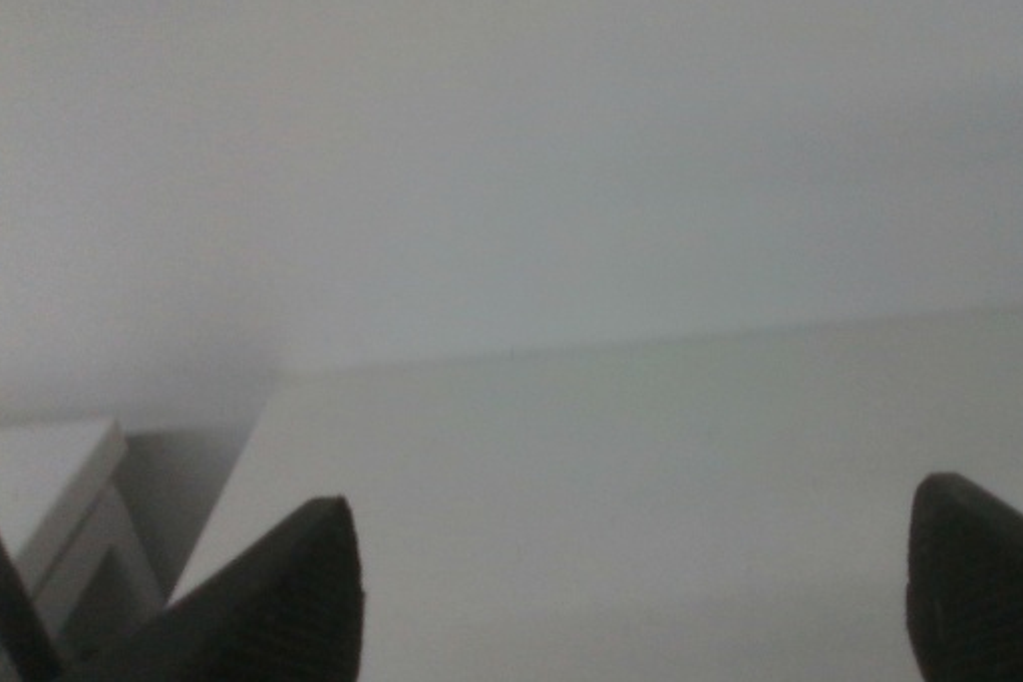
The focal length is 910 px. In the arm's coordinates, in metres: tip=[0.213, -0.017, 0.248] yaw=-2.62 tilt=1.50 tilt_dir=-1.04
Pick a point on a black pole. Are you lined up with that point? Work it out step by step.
Black pole: pixel (3, 598)
Where the gripper would land if lowered straight down: below the picture
Error right in the picture ~ -0.307 m
Error up in the picture ~ 0.237 m
Picture right, in the arm's axes = (cos(yaw), sin(yaw)) = (cos(-2.62), sin(-2.62)) = (-0.867, -0.498)
Picture up, in the arm's axes = (-sin(yaw), cos(yaw)) = (0.498, -0.867)
Move = error right * picture right + error up * picture up = -0.307 * (-0.867, -0.498) + 0.237 * (0.498, -0.867) = (0.384, -0.053) m
New position = tip + move = (0.213, -0.017) + (0.384, -0.053) = (0.597, -0.070) m
Length of the move = sqrt(0.384**2 + (-0.053)**2) = 0.388 m
Lined up (within 0.02 m)? 0.388 >= 0.02, so no
